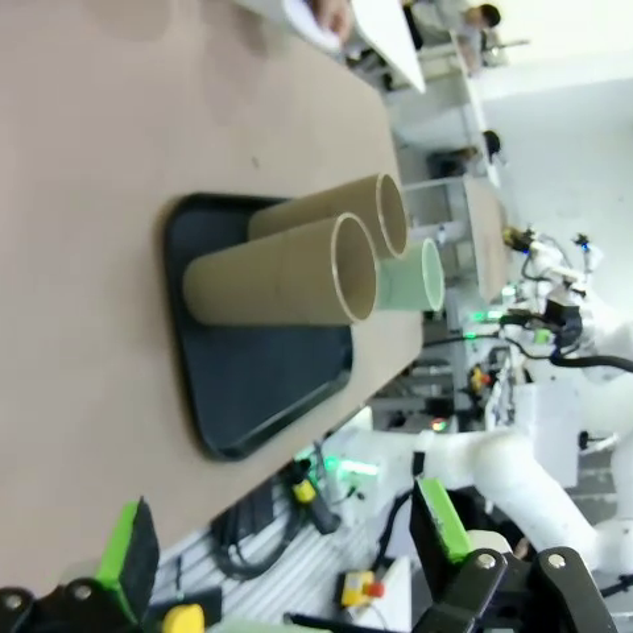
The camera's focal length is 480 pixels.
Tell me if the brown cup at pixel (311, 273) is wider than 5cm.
yes
